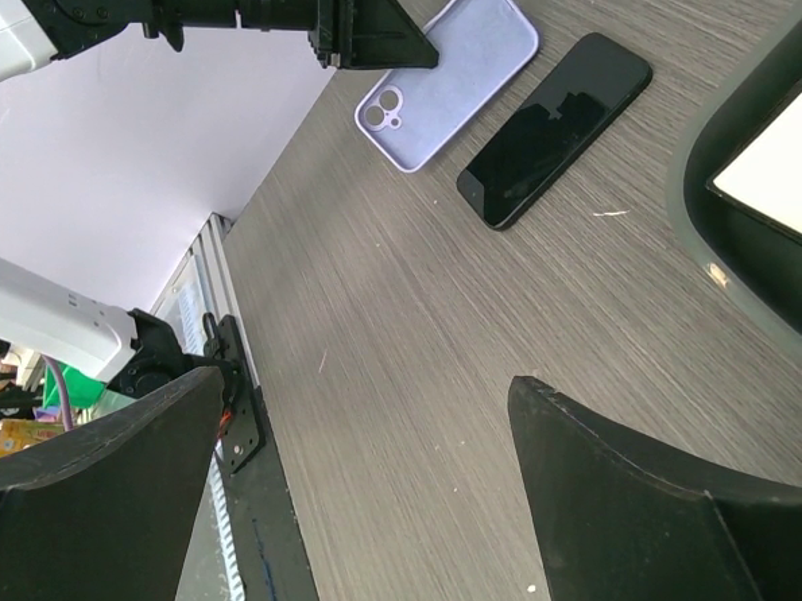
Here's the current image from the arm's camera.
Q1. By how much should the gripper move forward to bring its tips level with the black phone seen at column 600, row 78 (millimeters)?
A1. 276

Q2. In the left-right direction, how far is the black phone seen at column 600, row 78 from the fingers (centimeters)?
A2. right by 15.8

